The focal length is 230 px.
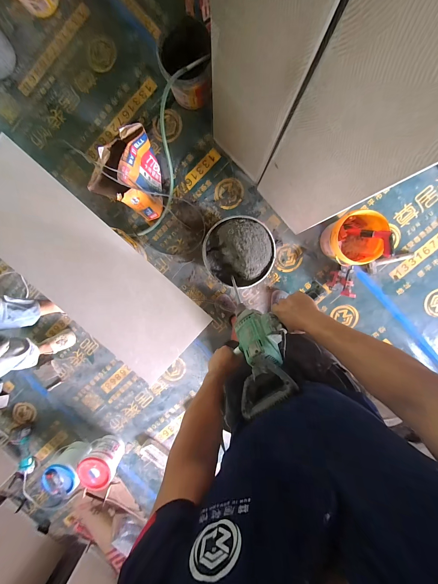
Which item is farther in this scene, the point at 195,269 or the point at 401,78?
the point at 195,269

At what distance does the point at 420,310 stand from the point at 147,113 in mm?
1879

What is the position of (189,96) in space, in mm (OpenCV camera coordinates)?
(-139, -921, 1064)

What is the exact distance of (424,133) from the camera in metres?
0.435

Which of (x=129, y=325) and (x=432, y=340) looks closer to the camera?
(x=129, y=325)

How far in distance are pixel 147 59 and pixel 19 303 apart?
4.507ft

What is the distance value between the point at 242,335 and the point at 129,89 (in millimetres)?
1429

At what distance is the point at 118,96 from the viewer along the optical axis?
3.982 feet

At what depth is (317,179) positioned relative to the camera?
0.785m

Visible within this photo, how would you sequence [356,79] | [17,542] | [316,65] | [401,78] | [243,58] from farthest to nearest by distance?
[17,542] → [243,58] → [316,65] → [356,79] → [401,78]

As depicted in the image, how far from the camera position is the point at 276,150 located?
2.808 feet

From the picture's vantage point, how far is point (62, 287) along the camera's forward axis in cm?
97.6

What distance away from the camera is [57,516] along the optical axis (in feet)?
4.988

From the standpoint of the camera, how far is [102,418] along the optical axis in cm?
147.8

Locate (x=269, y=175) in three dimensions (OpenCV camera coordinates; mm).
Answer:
(229, -530, 1027)

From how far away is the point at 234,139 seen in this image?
1.062 meters

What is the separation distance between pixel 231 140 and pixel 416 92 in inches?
32.42

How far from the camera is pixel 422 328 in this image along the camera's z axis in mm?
1314

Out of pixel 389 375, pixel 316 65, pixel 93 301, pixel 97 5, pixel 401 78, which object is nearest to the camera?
pixel 389 375

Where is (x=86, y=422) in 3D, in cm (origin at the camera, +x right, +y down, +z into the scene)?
(-91.1, 89.8, 155.6)

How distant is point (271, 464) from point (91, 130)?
1.664 metres

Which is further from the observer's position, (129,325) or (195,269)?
(195,269)

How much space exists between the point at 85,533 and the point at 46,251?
6.237 feet
